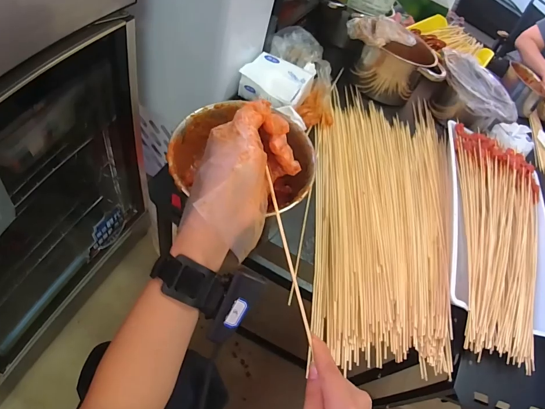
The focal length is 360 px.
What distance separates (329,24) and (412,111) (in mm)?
287

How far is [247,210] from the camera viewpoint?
0.301 meters

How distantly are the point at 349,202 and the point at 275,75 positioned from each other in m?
0.237

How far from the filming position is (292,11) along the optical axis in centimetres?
75.1

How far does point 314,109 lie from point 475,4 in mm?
1987

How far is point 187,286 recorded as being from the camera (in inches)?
10.95

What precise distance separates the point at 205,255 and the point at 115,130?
405 millimetres

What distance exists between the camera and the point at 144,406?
25.2 cm

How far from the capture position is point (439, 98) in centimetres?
69.5

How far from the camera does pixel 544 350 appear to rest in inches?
16.90

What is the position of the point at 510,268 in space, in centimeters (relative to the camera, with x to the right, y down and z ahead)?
(36.7, 10.3, 45.5)

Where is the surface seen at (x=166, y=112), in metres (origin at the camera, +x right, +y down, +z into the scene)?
(-0.200, -0.172, 0.638)

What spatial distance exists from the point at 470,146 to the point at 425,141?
90 millimetres

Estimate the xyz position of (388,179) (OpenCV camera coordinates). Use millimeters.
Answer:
(183, -38, 543)

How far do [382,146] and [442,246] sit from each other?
0.200 metres

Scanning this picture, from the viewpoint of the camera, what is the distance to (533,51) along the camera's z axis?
0.842 meters

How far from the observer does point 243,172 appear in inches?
11.36

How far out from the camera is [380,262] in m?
0.458
